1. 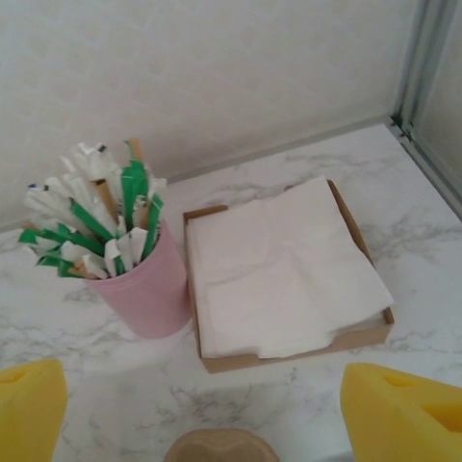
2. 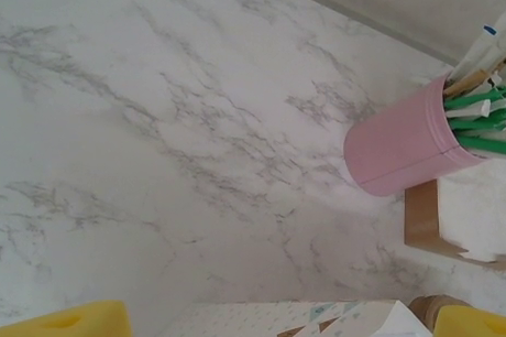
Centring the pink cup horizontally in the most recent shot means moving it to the left.
